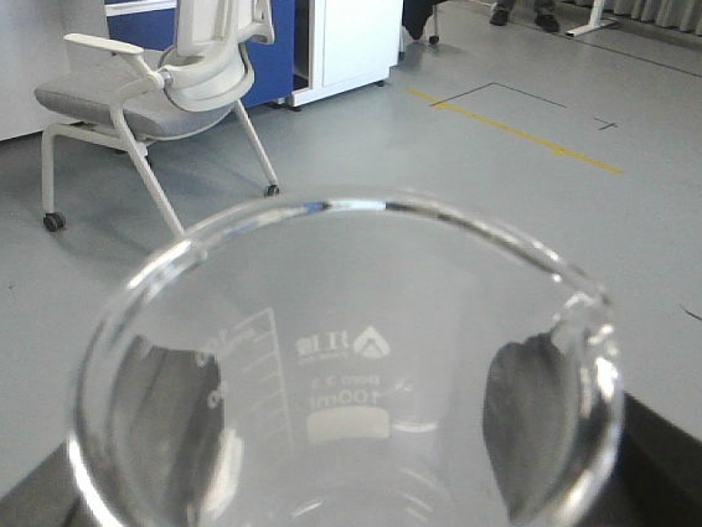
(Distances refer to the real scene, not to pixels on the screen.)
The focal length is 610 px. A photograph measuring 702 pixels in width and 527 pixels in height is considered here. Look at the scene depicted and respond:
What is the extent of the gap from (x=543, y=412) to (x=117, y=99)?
1527 mm

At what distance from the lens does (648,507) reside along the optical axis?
8.2cm

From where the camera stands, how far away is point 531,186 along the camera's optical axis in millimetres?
2325

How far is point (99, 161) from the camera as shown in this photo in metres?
2.271

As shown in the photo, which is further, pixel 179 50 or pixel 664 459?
pixel 179 50

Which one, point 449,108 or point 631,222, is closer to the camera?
point 631,222

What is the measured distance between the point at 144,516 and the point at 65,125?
5.879ft

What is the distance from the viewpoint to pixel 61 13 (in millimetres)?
2189

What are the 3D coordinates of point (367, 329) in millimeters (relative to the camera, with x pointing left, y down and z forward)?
(-3, 12, 115)

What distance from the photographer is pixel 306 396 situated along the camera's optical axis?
0.112m

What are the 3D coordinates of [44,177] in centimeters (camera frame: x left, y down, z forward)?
(88.5, -24.8, 177.5)

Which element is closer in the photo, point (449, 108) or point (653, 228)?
point (653, 228)

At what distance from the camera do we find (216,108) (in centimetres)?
170.9

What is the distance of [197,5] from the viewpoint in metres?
1.410

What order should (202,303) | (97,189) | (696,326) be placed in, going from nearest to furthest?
1. (202,303)
2. (696,326)
3. (97,189)

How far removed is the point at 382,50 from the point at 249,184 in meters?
1.203

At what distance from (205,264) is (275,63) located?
2.591 meters

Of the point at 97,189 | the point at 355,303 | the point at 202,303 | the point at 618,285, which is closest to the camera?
the point at 202,303

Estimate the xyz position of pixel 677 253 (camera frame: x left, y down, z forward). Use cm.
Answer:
(-107.1, -3.4, 202.0)

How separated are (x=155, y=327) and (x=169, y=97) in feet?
5.044

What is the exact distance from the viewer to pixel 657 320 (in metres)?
1.740

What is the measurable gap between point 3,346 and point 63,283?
0.250m

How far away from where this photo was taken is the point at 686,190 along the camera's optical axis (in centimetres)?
238.8
